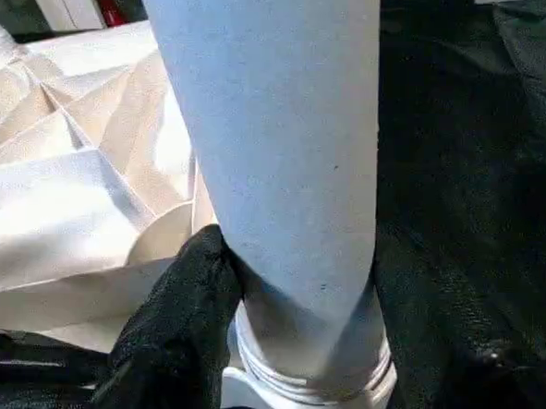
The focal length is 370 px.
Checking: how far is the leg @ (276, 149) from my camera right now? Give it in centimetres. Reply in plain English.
Roughly 6.8 cm.
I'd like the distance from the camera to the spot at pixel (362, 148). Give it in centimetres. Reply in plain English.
7.5 cm.
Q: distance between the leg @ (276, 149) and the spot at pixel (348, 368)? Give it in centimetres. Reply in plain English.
7.2 cm or so.
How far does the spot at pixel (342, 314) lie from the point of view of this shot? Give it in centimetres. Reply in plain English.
About 9.2 cm.
